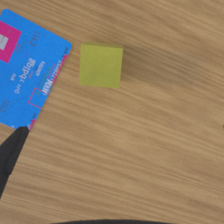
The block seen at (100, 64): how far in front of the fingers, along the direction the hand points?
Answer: Around 5.2 centimeters to go.
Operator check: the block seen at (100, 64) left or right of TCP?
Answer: Pretty sure it's left.
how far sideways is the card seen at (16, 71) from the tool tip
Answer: 8.8 centimeters to the left, approximately.
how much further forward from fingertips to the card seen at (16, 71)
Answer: Roughly 6.8 centimeters ahead of the tips.
